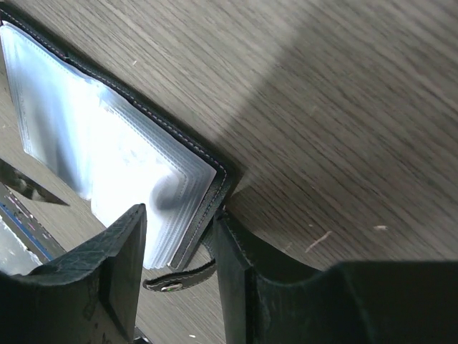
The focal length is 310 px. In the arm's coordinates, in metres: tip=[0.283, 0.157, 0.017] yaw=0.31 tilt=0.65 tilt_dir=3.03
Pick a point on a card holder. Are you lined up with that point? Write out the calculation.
Card holder: at (11, 16)
Going straight down, the gripper lands at: (179, 213)
Offset right in the image ≈ -0.113 m
Offset up in the image ≈ 0.076 m
Image right, in the arm's axes = (cos(yaw), sin(yaw)) = (cos(0.31), sin(0.31)) = (0.952, 0.305)
Image up, in the arm's axes = (-sin(yaw), cos(yaw)) = (-0.305, 0.952)
Move = offset right × image right + offset up × image up = -0.113 × (0.952, 0.305) + 0.076 × (-0.305, 0.952) = (-0.131, 0.038) m
Goal = tip + move = (0.283, 0.157) + (-0.131, 0.038) = (0.152, 0.195) m
Distance to move = √((-0.131)² + 0.038²) = 0.136 m
Lined up (within 0.02 m)? 0.136 ≥ 0.02, so no
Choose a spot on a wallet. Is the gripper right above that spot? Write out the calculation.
Wallet: at (107, 140)
Going straight down, the gripper lands at: (179, 213)
Offset right in the image ≈ -0.044 m
Offset up in the image ≈ 0.026 m
Image right, in the arm's axes = (cos(yaw), sin(yaw)) = (cos(0.31), sin(0.31)) = (0.952, 0.305)
Image up, in the arm's axes = (-sin(yaw), cos(yaw)) = (-0.305, 0.952)
Move = offset right × image right + offset up × image up = -0.044 × (0.952, 0.305) + 0.026 × (-0.305, 0.952) = (-0.050, 0.011) m
Goal = tip + move = (0.283, 0.157) + (-0.050, 0.011) = (0.233, 0.168) m
Distance to move = √((-0.050)² + 0.011²) = 0.051 m
Lined up (within 0.02 m)? 0.051 ≥ 0.02, so no
